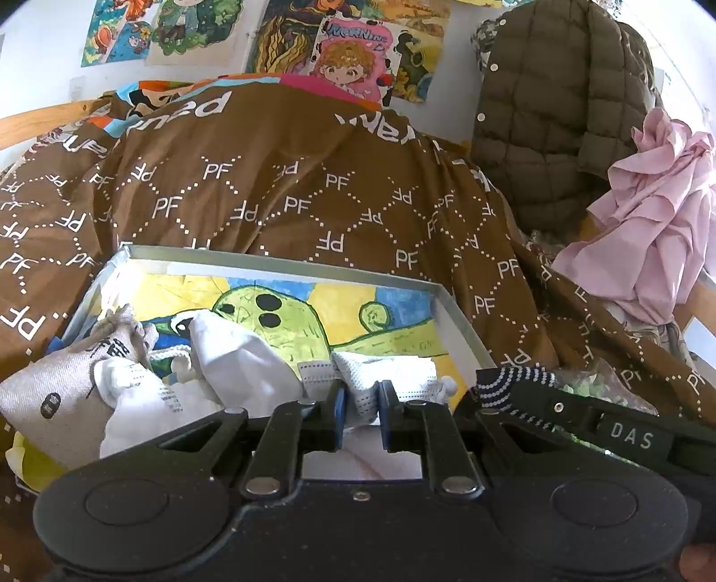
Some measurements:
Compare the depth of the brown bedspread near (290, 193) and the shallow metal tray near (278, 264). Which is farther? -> brown bedspread
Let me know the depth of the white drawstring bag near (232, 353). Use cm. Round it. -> 18
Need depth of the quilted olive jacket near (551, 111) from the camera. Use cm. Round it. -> 55
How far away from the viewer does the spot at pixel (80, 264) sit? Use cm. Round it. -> 23
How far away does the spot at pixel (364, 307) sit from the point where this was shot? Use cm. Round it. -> 36
